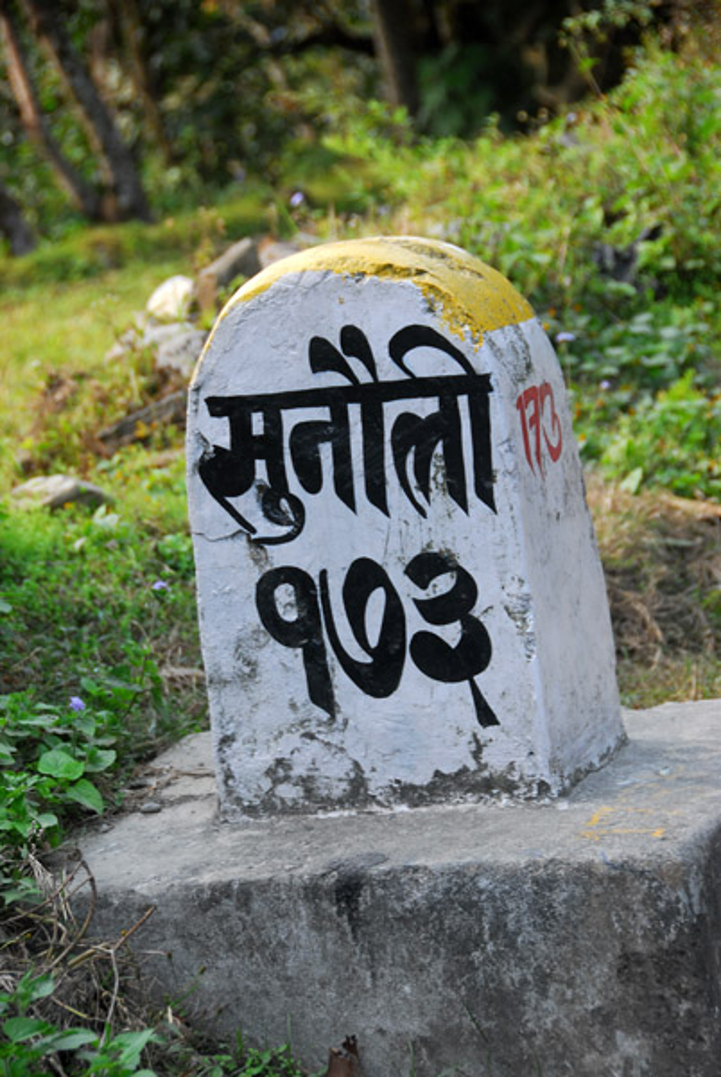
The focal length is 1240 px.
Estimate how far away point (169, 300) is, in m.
6.949
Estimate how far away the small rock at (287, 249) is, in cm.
704.7
